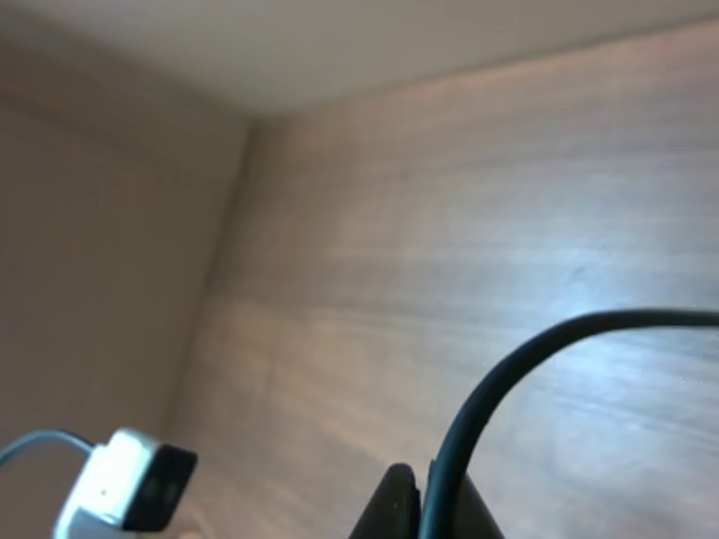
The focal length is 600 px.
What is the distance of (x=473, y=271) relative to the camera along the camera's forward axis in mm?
503

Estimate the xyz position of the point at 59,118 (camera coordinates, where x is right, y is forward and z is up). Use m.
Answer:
(-0.383, 0.818, 0.195)

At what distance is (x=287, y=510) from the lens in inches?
24.91

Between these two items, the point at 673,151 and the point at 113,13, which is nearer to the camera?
the point at 673,151

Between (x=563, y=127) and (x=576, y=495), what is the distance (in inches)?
10.91

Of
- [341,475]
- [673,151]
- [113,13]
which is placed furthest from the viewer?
[113,13]

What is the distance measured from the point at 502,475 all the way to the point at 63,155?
27.41 inches

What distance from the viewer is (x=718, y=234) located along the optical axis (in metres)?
0.345

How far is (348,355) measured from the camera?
613 millimetres

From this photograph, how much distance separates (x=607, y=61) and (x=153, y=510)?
0.426 m

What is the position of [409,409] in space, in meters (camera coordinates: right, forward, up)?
(0.045, 0.525, -0.124)

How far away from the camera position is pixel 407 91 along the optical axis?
25.38 inches

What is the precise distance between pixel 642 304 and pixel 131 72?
2.438 feet

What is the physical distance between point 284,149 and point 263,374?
12.27 inches

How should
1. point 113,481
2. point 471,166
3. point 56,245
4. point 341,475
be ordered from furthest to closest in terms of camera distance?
point 56,245
point 341,475
point 471,166
point 113,481

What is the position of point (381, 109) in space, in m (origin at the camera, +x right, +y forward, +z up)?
(0.027, 0.675, 0.180)

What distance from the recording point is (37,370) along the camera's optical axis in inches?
32.84

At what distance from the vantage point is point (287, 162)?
826 mm

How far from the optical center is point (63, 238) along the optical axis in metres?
0.837

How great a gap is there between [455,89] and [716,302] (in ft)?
1.106

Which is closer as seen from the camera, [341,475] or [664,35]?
[664,35]

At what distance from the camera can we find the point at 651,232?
380mm
